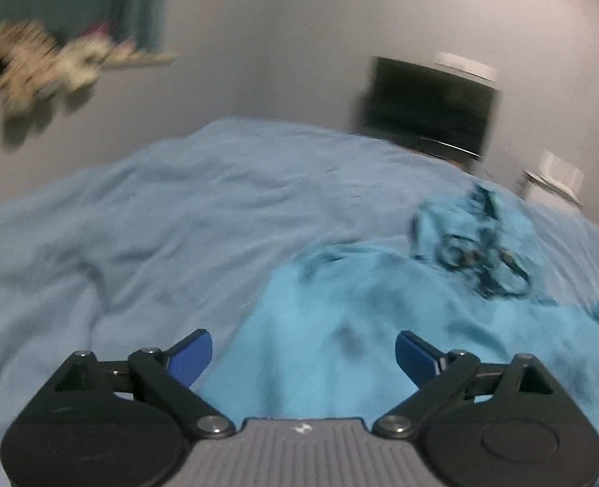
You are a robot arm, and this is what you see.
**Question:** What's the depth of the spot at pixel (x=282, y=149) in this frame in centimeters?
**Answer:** 87.2cm, roughly.

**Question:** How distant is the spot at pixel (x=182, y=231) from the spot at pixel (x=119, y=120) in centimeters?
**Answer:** About 146.9cm apart.

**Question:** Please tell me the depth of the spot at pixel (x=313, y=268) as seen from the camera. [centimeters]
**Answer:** Roughly 38.4cm.

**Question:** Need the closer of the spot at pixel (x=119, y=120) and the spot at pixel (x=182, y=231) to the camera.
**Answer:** The spot at pixel (x=182, y=231), I think.

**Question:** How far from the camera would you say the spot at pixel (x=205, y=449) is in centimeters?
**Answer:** About 4.7cm.

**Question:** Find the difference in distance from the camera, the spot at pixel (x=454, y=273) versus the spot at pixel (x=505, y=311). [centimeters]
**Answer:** 7.4cm more distance.

